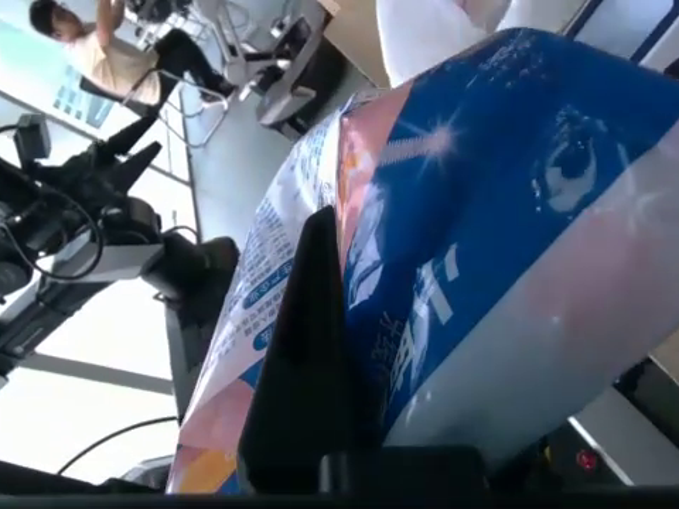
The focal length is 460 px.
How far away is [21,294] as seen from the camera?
599 mm

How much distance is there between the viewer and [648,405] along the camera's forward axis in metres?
0.92

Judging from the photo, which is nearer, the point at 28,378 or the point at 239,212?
the point at 28,378

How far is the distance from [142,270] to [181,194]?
2.57 m

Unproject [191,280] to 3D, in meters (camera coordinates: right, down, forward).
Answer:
(-0.212, 0.037, 0.652)

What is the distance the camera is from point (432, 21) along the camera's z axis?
0.56 meters

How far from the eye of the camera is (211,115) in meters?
3.32

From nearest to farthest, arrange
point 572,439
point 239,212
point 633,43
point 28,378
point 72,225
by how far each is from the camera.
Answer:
point 633,43
point 72,225
point 572,439
point 28,378
point 239,212

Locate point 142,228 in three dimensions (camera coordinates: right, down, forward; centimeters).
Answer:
(-25.7, -3.5, 58.9)

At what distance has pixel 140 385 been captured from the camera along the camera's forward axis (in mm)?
1782

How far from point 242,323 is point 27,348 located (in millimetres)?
648

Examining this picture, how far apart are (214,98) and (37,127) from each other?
291.2 cm

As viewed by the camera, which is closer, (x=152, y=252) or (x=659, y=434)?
(x=152, y=252)

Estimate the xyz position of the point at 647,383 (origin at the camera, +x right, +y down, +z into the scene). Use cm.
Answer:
(60.0, 25.3, 93.5)

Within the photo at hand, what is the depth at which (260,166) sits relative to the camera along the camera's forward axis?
8.239 feet

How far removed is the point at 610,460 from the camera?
82.6 centimetres

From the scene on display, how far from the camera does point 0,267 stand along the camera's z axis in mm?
546

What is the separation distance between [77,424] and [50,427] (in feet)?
0.28

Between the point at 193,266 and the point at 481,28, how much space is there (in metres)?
0.49

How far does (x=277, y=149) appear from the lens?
8.097 ft

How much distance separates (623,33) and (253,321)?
1.358ft

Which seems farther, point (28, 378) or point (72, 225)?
point (28, 378)

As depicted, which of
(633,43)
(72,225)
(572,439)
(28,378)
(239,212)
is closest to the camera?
(633,43)
